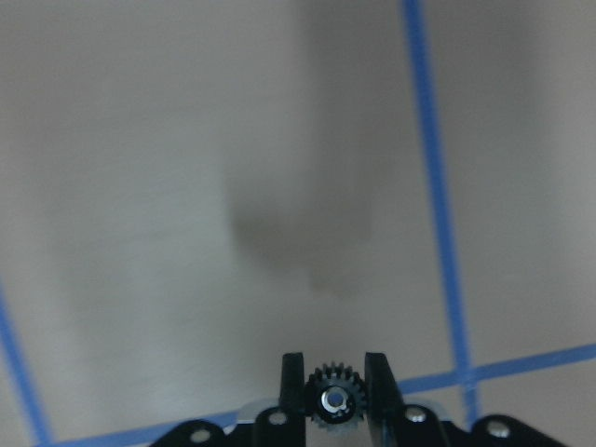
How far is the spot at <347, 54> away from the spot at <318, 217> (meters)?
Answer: 0.083m
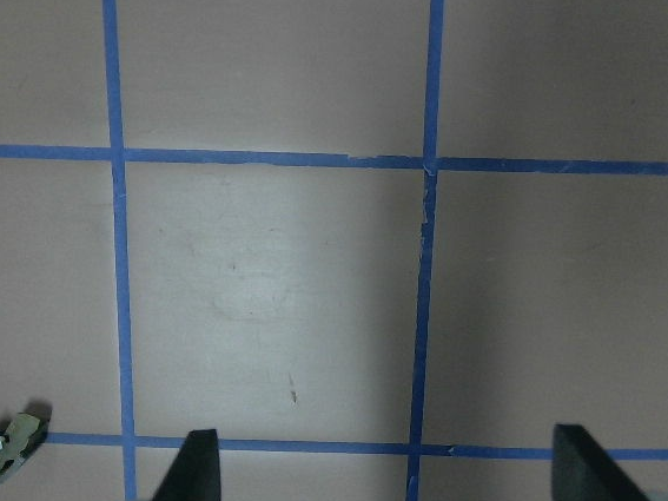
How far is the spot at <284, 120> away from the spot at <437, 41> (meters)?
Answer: 0.127m
